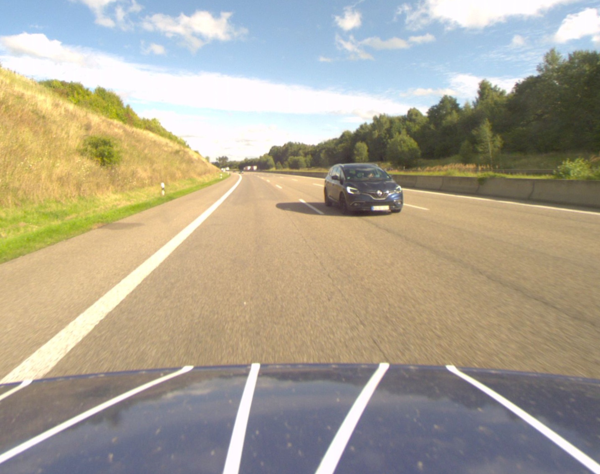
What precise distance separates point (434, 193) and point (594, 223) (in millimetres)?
10963

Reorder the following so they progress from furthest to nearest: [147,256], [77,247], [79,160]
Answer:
[79,160] > [77,247] > [147,256]

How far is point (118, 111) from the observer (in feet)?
224

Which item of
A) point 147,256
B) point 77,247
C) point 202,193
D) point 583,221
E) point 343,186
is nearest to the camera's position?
point 147,256

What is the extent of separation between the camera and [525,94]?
226 ft

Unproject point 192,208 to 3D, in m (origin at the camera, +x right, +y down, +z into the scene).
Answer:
(-4.82, -1.26, 16.30)

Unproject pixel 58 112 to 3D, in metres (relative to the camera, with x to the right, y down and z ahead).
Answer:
(-21.83, -11.03, 30.54)

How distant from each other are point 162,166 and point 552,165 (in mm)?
43744

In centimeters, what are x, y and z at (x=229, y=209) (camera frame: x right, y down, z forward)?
(-312, -122, 1597)

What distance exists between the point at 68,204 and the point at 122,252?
10.5 meters

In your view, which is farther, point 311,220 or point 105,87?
point 105,87

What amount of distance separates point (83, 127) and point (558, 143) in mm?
64233

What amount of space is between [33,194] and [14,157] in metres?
2.74

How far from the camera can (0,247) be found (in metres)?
7.98

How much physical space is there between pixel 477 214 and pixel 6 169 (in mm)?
17174

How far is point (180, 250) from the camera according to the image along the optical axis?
7.96 meters

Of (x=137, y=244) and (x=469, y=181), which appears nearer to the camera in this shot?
(x=137, y=244)

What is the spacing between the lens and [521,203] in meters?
15.7

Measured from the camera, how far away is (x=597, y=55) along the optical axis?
58554 mm

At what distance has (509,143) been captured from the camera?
6661 cm

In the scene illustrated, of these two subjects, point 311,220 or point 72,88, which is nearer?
point 311,220

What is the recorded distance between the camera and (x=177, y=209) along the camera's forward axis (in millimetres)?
16237

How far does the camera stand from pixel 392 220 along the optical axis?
11974 millimetres
